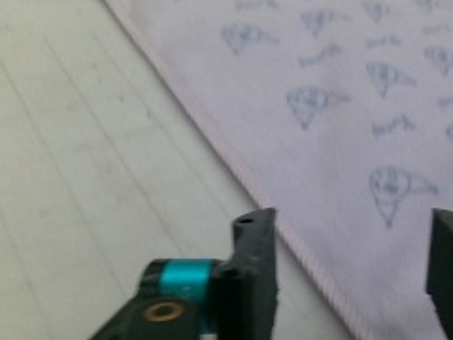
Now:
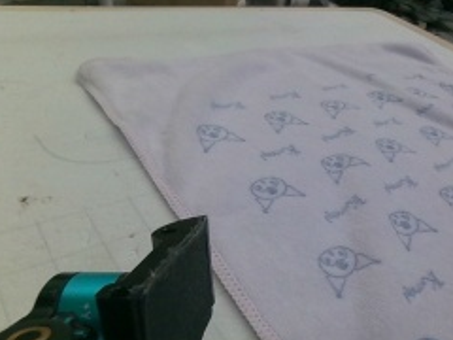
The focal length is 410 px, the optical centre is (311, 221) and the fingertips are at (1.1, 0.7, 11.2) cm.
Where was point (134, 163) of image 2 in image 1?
[98, 2]
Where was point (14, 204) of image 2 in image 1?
out of view
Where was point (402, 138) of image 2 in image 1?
[393, 3]
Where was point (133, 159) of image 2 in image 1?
out of view
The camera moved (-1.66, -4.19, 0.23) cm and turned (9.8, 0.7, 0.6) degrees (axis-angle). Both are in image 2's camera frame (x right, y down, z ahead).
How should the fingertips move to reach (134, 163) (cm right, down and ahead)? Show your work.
Match in image 1: (98, 2)
Lens distortion: small
Corrected for the turn = (98, 2) rotated by (-9.8, -0.7, -0.6) degrees = (105, 86)
Parallax in y = 86 − 163 = -77 px
Pixels from centre = 86 − 221 = -135 px
Depth = (focal length × move down − pixels from centre × move ahead) / parallax = (410 × (-4.19) − (-135) × 0.23) / (-77) = (-1717.9 − (-31.05)) / (-77) = -1686.85 / (-77) = 21.9 cm
Right of the camera = (x − centre x) × depth / focal length = (134 − 311) × 21.9 / 410 = -9.5 cm
Down from the camera = (y − centre y) × depth / focal length = (163 − 221) × 21.9 / 410 = -3.1 cm
Offset = (right, down, depth) − fingertips = (-9.5, -3.1, 21.9) − (1.1, 0.7, 11.2) = (-10.6, -3.8, 10.7) cm
Between the fingers? no
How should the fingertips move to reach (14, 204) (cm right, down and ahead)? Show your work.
Match in image 1: out of view, so can't triangulate
Estimated depth ≈ 17.8 cm
Right of the camera ≈ -13.1 cm
Down from the camera ≈ -0.7 cm
Offset = (right, down, depth) − fingertips = (-13.1, -0.7, 17.8) − (1.1, 0.7, 11.2) = (-14.2, -1.4, 6.6) cm
Between the fingers? no
